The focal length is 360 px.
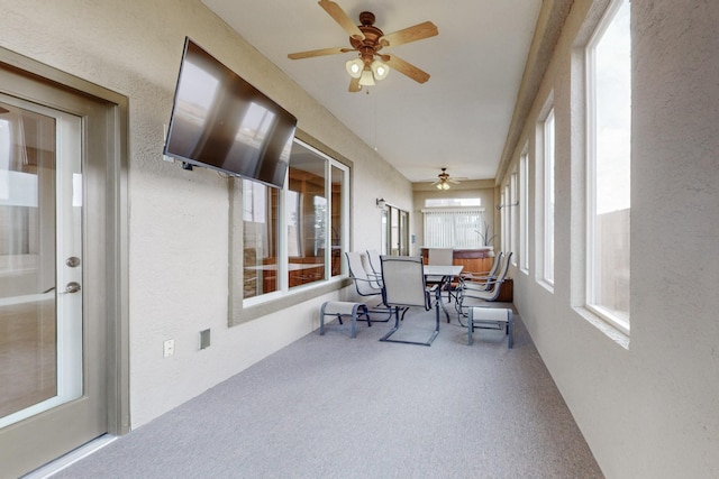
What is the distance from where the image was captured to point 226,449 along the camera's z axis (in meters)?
2.01

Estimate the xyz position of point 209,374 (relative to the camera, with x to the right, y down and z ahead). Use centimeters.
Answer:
(-115, 104, 278)

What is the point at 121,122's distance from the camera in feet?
7.02

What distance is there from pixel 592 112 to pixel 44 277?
3307 millimetres

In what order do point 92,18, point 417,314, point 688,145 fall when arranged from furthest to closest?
point 417,314 > point 92,18 > point 688,145

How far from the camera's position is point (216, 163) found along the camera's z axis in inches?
95.0

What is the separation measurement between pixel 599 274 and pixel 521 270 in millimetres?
3247

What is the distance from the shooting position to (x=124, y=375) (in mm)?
2137

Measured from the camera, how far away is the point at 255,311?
329 cm

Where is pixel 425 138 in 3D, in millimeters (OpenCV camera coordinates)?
(1129, -1737, 6215)

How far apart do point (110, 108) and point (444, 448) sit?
2730 millimetres

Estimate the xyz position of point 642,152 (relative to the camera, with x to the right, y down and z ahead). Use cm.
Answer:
(109, -34, 139)

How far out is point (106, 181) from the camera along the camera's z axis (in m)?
2.11

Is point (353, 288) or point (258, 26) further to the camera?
point (353, 288)

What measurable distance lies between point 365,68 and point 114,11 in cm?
167

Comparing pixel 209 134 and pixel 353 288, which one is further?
pixel 353 288

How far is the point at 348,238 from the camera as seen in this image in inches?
220

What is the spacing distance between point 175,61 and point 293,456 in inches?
103

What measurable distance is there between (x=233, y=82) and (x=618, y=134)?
2.31 metres

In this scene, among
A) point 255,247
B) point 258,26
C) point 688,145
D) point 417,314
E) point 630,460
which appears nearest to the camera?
point 688,145

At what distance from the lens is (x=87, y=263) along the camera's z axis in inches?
80.5

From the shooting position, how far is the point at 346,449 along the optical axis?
2.00 metres

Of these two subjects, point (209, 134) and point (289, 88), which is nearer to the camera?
point (209, 134)
